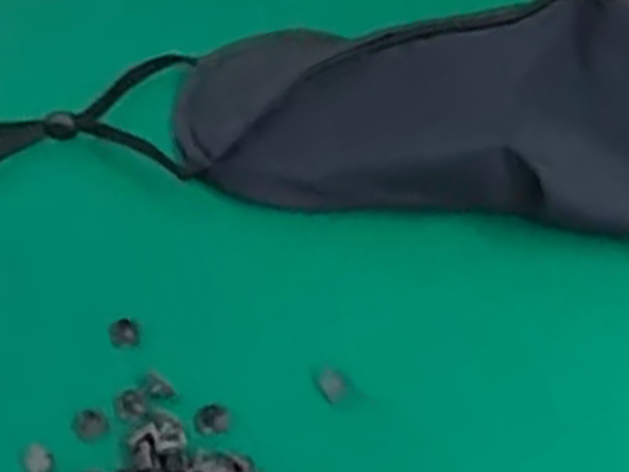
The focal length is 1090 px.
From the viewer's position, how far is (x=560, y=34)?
0.27 meters

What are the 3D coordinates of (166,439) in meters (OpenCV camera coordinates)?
(-0.030, 0.042, 0.230)

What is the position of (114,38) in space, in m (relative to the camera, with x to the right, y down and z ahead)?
(-0.056, -0.056, 0.310)

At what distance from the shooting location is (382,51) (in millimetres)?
272

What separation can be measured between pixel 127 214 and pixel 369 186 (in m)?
0.07

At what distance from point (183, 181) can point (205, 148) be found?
0.01 metres

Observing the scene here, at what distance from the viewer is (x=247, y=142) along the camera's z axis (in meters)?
0.28

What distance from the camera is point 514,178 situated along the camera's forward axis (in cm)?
26.0

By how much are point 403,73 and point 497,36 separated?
2.7 centimetres

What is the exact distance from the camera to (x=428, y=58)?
0.27 m

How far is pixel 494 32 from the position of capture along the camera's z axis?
0.886ft

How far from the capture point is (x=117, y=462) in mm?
227

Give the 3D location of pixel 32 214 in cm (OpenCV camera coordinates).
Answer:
(-7.2, -0.6, 28.9)

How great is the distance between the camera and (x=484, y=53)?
26.9cm

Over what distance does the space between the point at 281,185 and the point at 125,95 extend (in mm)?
59

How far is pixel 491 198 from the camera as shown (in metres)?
0.26
